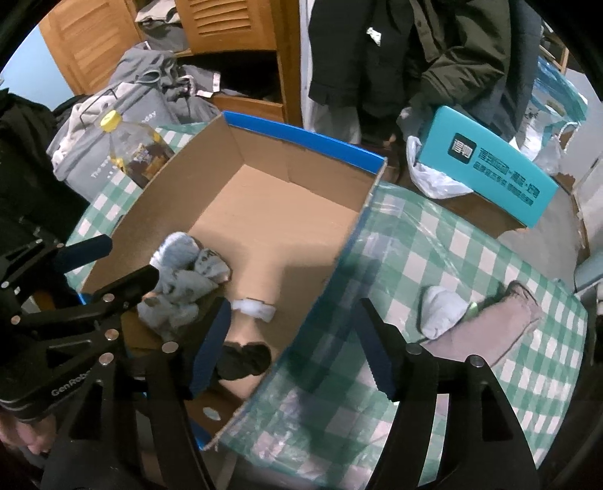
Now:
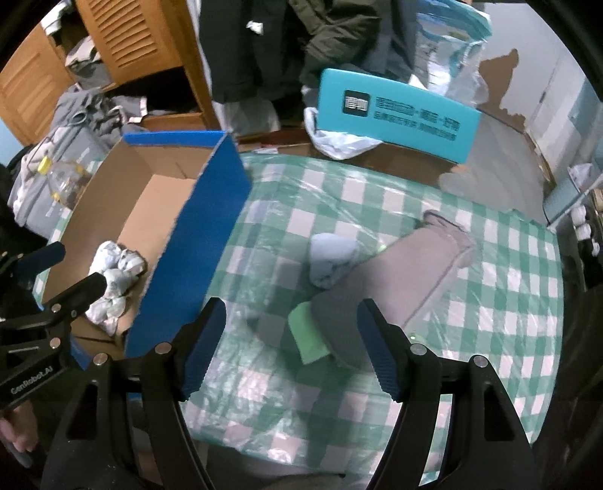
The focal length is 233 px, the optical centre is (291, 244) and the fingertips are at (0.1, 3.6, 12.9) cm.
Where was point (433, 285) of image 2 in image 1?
[507, 348]
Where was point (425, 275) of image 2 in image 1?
[506, 339]
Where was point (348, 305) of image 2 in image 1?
[451, 357]
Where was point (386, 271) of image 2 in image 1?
[484, 332]
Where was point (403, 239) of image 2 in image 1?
[497, 305]
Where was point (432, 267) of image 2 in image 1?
[513, 333]
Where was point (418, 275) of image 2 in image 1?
[502, 339]
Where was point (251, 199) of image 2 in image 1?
[369, 230]
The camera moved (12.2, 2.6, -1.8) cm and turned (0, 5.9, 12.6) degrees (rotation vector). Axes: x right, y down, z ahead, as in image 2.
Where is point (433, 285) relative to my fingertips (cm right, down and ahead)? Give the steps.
In image 1: (507, 348)
Lens distortion: too large to triangulate
Depth: about 22.1 cm
Right of the camera: about 15.7 cm
Down from the camera: about 4.6 cm
From the fingertips = (right, down, depth) - fingertips = (15.7, 4.6, 22.1) - (0.1, 3.6, 12.9) = (15.6, 1.0, 9.2) cm
Between the fingers? no
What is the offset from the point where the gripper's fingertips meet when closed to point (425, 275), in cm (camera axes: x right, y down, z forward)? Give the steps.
In image 1: (506, 339)
Lens distortion: too large to triangulate
Depth: about 21.8 cm
Right of the camera: about 14.3 cm
Down from the camera: about 3.4 cm
From the fingertips = (right, down, depth) - fingertips = (14.3, 3.4, 21.8) - (0.1, 3.6, 12.9) = (14.2, -0.2, 8.9) cm
Between the fingers? no
